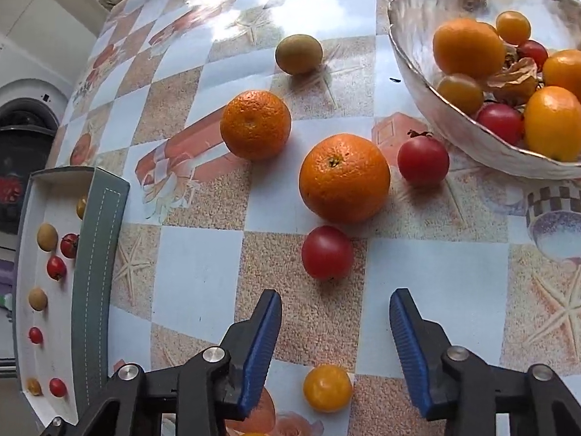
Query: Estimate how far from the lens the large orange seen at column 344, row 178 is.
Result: Maybe 0.111 meters.
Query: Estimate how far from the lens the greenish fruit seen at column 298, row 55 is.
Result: Maybe 0.148 meters.
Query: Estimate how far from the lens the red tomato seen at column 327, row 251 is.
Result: Maybe 0.120 meters.
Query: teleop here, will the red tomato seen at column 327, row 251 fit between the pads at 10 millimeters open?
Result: nope
